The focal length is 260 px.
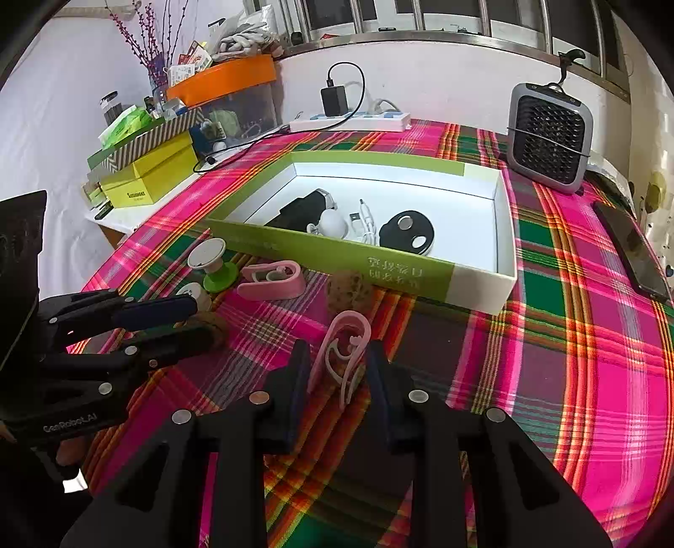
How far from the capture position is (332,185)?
0.28 meters

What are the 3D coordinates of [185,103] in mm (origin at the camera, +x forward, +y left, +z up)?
(444, 371, 443)

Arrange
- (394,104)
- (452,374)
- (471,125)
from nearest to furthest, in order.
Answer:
(452,374)
(471,125)
(394,104)

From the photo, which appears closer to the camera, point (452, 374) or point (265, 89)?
point (452, 374)

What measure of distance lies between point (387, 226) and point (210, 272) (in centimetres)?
14.3

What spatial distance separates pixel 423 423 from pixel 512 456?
0.03m

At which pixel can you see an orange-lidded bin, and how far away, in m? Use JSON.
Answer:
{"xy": [228, 89], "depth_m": 0.408}

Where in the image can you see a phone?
(632, 249)

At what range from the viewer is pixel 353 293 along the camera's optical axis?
0.472 feet

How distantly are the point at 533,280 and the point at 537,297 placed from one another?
0.055ft

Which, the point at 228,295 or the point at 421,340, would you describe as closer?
the point at 421,340

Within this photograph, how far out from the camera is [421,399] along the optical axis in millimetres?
75

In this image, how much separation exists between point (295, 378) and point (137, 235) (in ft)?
1.27

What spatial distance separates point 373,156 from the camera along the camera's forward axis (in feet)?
0.82

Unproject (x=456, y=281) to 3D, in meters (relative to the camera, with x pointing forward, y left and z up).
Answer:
(0.136, -0.068, 0.001)

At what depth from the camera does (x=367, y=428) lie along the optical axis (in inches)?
4.47

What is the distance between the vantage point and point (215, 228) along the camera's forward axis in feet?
0.69

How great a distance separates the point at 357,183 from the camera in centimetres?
27.2

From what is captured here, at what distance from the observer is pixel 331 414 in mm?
121
